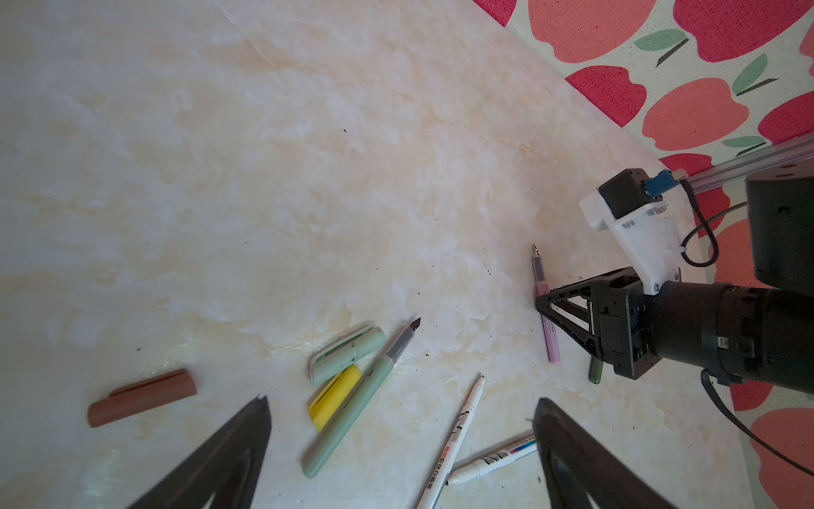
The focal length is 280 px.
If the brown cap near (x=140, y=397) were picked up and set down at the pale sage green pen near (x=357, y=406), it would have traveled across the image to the right.
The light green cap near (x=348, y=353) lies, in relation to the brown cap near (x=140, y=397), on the right side of it in the image.
